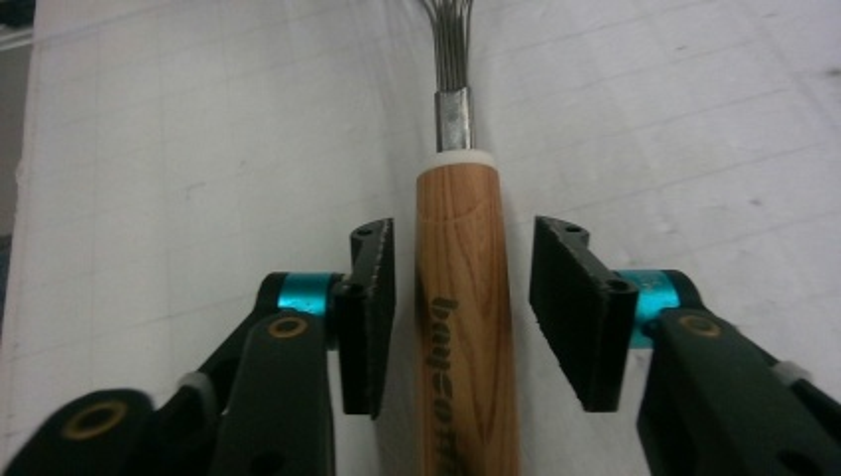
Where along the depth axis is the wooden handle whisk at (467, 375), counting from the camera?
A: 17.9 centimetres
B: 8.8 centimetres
B
